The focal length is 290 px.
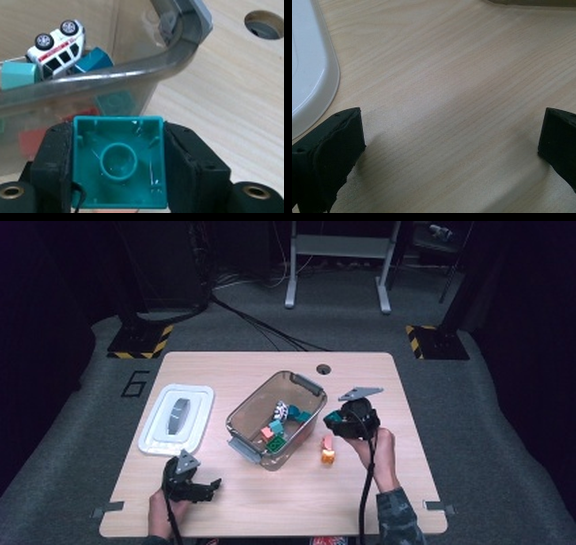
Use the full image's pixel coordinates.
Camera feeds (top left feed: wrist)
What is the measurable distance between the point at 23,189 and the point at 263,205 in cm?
5.6

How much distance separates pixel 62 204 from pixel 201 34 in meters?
0.122

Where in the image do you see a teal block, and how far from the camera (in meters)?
(119, 163), 0.102 meters

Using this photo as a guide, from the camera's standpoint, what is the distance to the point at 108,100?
17.0 centimetres

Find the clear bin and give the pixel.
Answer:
[12, 109]

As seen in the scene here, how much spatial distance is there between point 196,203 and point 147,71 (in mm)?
81

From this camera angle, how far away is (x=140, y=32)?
9.03 inches

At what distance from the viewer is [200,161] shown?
0.255 ft

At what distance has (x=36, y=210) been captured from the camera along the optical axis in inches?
2.37

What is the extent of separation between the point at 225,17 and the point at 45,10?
0.217 m

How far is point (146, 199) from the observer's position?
0.096 meters

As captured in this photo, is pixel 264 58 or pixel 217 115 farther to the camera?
pixel 264 58

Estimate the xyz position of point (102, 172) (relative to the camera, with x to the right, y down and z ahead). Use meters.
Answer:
(-0.013, 0.022, 0.093)

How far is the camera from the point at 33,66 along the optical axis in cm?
24.8

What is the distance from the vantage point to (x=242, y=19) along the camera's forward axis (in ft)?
1.224

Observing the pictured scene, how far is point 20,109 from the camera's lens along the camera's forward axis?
12.7 centimetres

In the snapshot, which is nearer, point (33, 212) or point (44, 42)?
point (33, 212)

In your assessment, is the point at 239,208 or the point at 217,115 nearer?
the point at 239,208

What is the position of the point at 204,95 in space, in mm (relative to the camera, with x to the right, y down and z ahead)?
(61, -11, 304)
